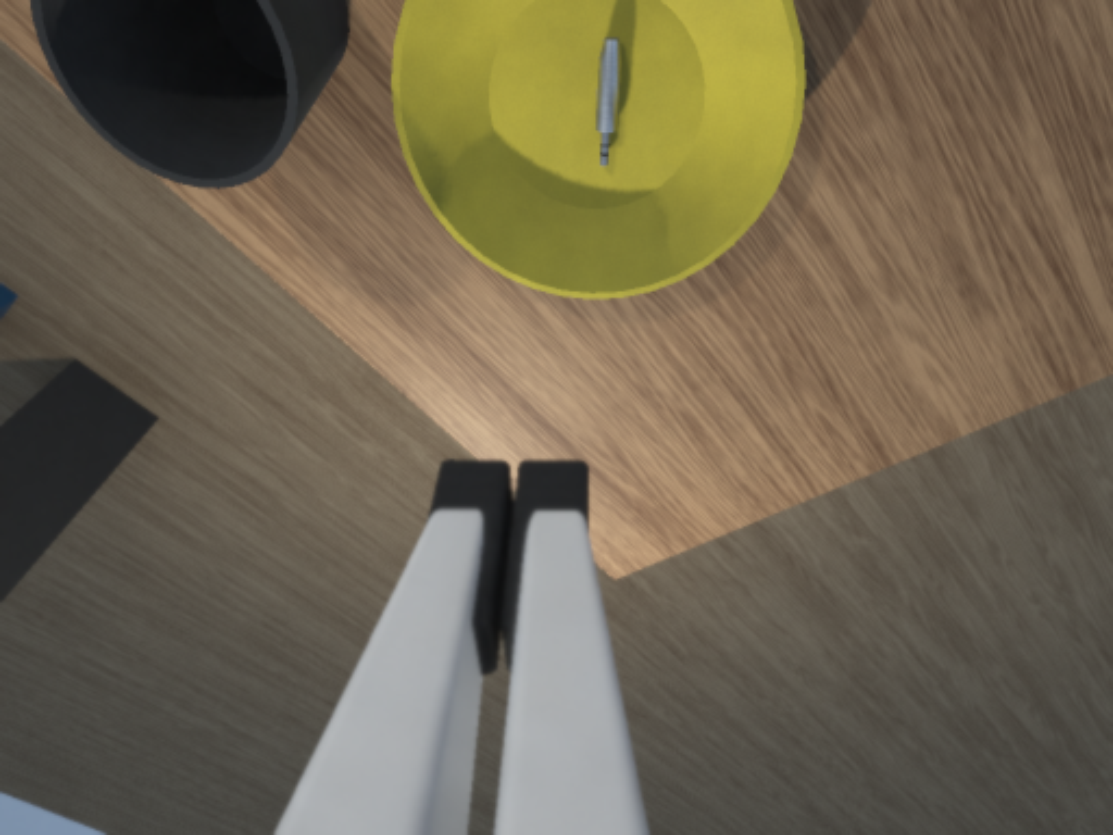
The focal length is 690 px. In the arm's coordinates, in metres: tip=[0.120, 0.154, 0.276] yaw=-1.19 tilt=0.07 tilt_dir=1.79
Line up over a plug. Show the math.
Plug: pixel (607, 94)
Spot straight below the gripper: (596, 99)
Error right in the picture ≈ 0.004 m
Error up in the picture ≈ 0.003 m
Picture right, in the arm's axes = (cos(yaw), sin(yaw)) = (cos(-1.19), sin(-1.19)) = (0.372, -0.928)
Picture up, in the arm's axes = (-sin(yaw), cos(yaw)) = (0.928, 0.372)
Move = error right × picture right + error up × picture up = 0.004 × (0.372, -0.928) + 0.003 × (0.928, 0.372) = (0.004, -0.003) m
New position = tip + move = (0.120, 0.154) + (0.004, -0.003) = (0.124, 0.151) m
Distance to move = √(0.004² + (-0.003)²) = 0.005 m
Lined up to begin with (within 0.02 m)? 0.005 < 0.02, so yes
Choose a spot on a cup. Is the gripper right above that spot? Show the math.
Cup: pixel (194, 77)
Spot straight below the gripper: (596, 99)
Error right in the picture ≈ -0.142 m
Error up in the picture ≈ 0.013 m
Picture right, in the arm's axes = (cos(yaw), sin(yaw)) = (cos(-1.19), sin(-1.19)) = (0.372, -0.928)
Picture up, in the arm's axes = (-sin(yaw), cos(yaw)) = (0.928, 0.372)
Move = error right × picture right + error up × picture up = -0.142 × (0.372, -0.928) + 0.013 × (0.928, 0.372) = (-0.041, 0.137) m
New position = tip + move = (0.120, 0.154) + (-0.041, 0.137) = (0.079, 0.291) m
Distance to move = √((-0.041)² + 0.137²) = 0.143 m
Lined up (within 0.02 m)? 0.143 ≥ 0.02, so no
